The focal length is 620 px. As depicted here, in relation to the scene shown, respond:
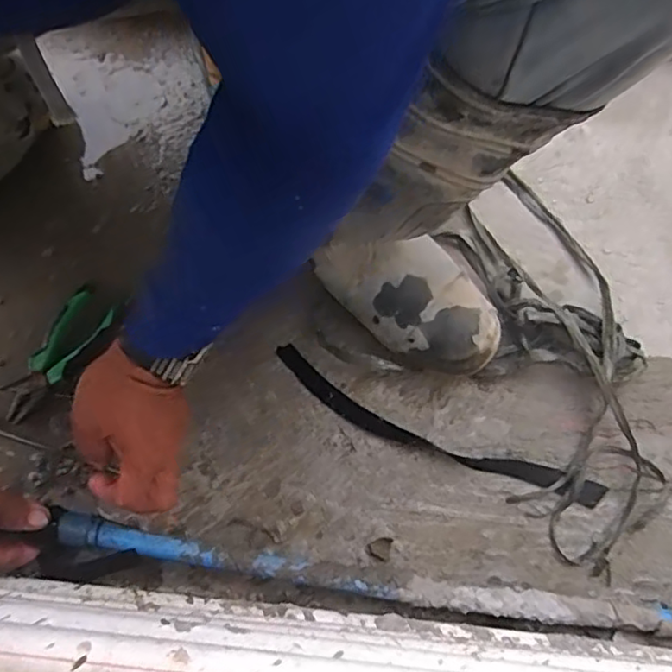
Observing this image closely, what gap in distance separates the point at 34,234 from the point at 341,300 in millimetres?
364

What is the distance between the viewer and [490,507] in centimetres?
61.3

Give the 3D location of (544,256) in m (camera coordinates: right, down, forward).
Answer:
(0.237, -0.090, 0.709)

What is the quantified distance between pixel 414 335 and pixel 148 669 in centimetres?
38.1

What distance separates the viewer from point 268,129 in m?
0.317

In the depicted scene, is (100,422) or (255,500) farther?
(255,500)

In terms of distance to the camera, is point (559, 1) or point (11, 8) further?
point (11, 8)

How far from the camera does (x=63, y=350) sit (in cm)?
64.1

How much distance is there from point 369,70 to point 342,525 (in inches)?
17.37

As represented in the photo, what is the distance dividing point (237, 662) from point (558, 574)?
15.14 inches

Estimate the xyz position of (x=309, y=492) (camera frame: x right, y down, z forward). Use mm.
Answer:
(-26, 155, 611)

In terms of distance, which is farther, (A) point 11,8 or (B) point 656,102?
(B) point 656,102

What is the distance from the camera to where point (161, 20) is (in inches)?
31.02

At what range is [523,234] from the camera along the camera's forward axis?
0.717m

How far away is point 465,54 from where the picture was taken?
346mm

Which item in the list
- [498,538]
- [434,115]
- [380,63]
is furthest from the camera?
[498,538]

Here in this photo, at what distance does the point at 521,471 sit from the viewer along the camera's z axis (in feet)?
2.039

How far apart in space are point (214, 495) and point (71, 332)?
0.231 metres

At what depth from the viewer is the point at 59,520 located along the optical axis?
0.532 m

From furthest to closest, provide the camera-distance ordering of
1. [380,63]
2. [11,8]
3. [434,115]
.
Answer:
[434,115] > [11,8] > [380,63]

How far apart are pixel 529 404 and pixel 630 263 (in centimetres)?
20.7

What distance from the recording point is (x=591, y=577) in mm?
593

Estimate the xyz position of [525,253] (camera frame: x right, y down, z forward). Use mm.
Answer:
(216, -94, 710)
